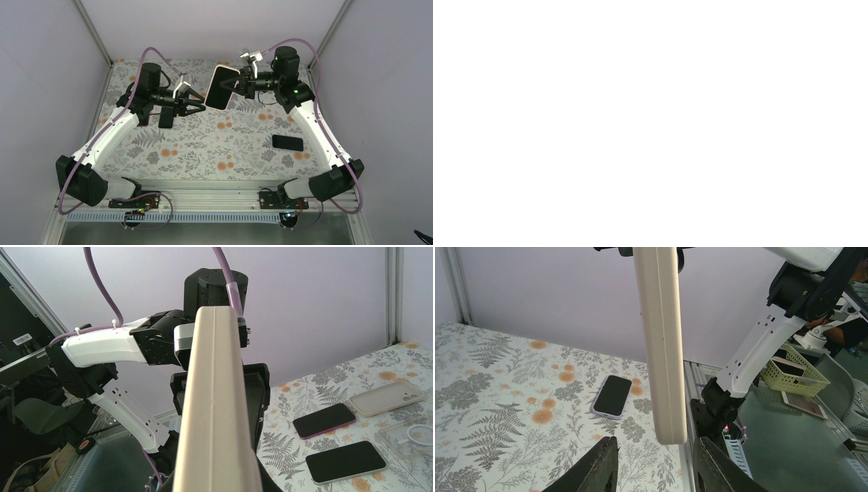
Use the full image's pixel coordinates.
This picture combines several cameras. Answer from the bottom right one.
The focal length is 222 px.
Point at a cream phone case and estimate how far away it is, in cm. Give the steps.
Pixel: (659, 344)
Edges: (646, 346), (682, 343)
Size in pixels = sqrt((682 - 646)**2 + (346 - 343)**2) = 36 px
True size ~ 1.2 cm
Depth = focal length * true size / size in pixels = 222 * 1.2 / 36 = 7.4 cm
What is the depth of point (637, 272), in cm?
6.4
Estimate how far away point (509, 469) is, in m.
0.384
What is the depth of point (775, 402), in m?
0.768
